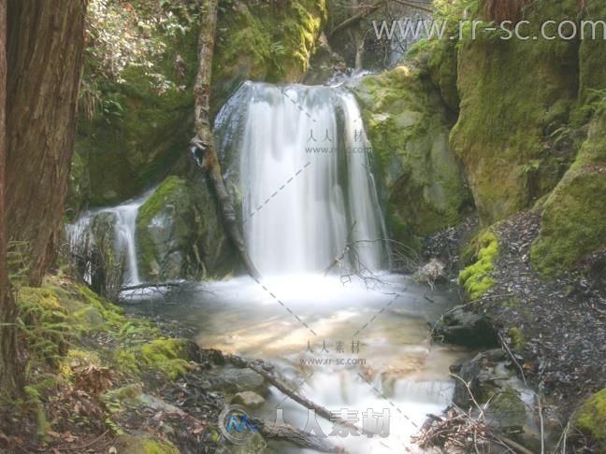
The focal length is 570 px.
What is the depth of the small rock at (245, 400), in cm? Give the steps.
Edges: (234, 395), (264, 403)
Real size: about 25.5 cm
Size in pixels = sqrt((264 - 234)^2 + (403 - 395)^2) = 31 px
Distance from the camera = focal length * real size / size in pixels = 570 * 25.5 / 31 = 468.9 cm
